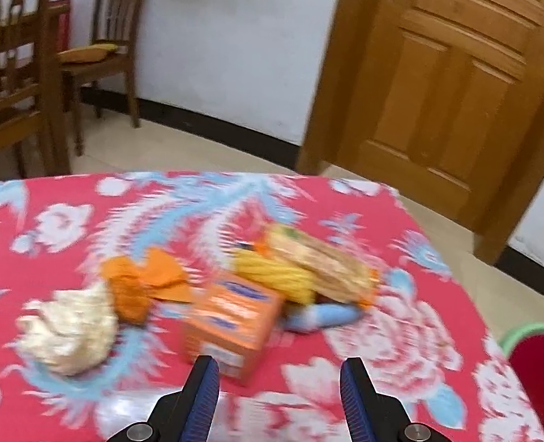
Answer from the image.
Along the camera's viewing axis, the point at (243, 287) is 21cm out.
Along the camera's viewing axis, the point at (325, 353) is 23cm out.
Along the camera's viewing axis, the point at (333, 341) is 24cm out.
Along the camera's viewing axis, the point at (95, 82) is 178cm out.
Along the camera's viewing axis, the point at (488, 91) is 119cm out.
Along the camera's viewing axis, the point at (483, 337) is 26cm out.
